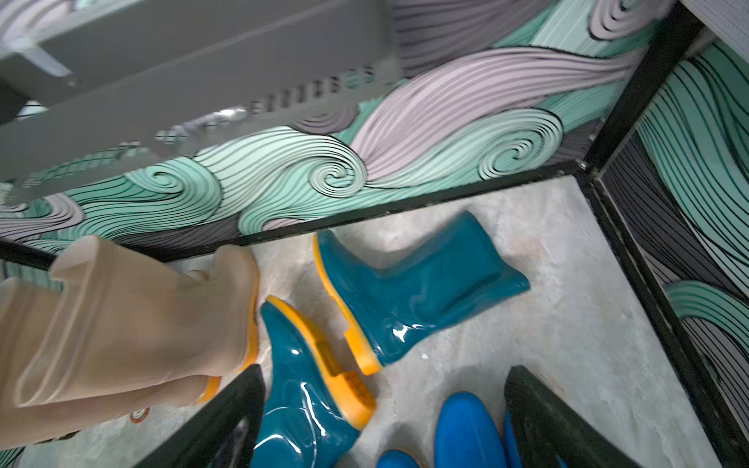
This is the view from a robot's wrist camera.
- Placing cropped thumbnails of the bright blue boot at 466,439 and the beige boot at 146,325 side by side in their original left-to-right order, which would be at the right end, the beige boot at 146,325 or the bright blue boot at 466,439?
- the bright blue boot
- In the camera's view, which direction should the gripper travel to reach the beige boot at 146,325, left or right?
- left
